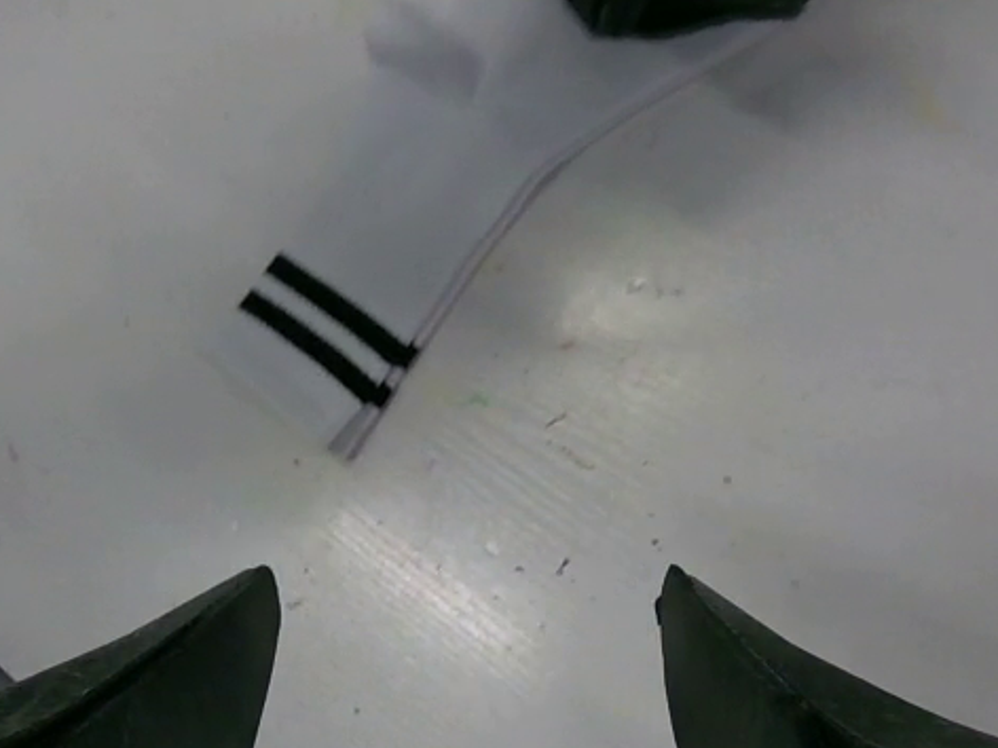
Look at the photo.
(1) By how much, and which way, is the black strip at column 288, row 271 off to the side of the gripper?
A. 83 millimeters to the left B. 83 millimeters to the right
Solution: A.
(2) What's the sideways correction so the jaws line up with the white ribbed fabric sock? A rough figure will do.
Solution: 1 millimeter to the right
(3) How far forward must the end effector still travel before its fingertips come level with the black strip at column 288, row 271?
A. 211 millimeters B. 408 millimeters
Solution: A.
(4) How far does the hand have to reach forward to get level with the white ribbed fabric sock?
A. 511 millimeters B. 58 millimeters C. 247 millimeters D. 119 millimeters
Solution: C.
